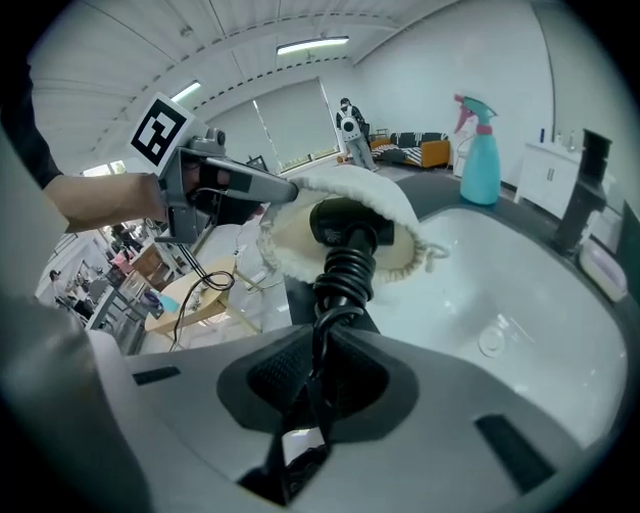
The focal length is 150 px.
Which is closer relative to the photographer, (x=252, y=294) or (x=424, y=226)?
(x=424, y=226)

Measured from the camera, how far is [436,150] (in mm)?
1831

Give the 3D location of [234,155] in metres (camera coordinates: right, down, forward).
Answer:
(-2.260, -2.622, 3.305)

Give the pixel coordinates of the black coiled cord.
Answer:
[345, 275]

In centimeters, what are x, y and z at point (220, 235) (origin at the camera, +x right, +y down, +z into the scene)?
(-210.0, -43.5, 293.6)

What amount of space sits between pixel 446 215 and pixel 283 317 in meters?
1.149

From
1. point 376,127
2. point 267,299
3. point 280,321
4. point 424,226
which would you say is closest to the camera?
point 424,226

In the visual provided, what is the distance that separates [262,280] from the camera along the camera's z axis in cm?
148.2

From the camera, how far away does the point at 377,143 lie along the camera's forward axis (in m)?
2.942

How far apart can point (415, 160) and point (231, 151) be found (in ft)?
13.914

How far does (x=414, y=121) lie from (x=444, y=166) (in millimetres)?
1110

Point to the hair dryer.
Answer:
[345, 225]

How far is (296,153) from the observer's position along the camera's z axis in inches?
145.10

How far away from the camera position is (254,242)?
213.0cm

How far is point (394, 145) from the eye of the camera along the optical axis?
9.104 ft

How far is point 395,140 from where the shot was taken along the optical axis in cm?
277.6

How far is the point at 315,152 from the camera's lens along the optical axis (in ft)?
12.425

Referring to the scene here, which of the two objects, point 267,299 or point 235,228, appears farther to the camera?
point 235,228

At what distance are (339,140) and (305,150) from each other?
98.6 centimetres
